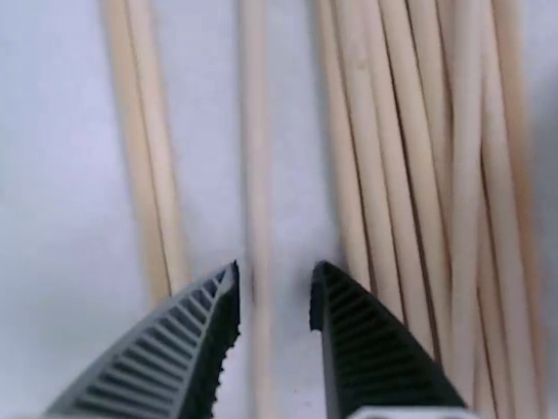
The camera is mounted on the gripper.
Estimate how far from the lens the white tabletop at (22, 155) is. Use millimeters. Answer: roughly 127 millimeters
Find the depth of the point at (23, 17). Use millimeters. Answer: roughly 118 millimeters
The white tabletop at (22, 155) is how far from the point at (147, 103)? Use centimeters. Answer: roughly 4.0 centimeters
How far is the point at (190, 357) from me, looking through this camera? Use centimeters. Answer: roughly 9.4 centimeters
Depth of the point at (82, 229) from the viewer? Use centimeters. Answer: roughly 13.3 centimeters
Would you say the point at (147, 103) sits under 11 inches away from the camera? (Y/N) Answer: Y
